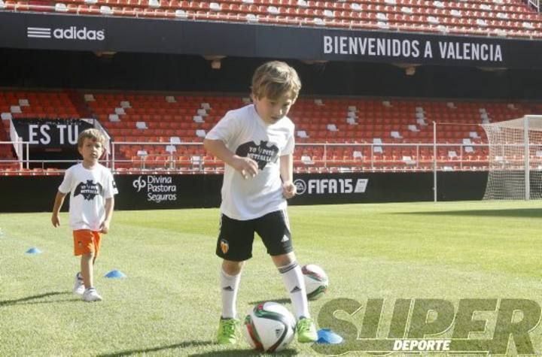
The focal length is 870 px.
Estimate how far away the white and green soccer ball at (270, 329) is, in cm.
459.4
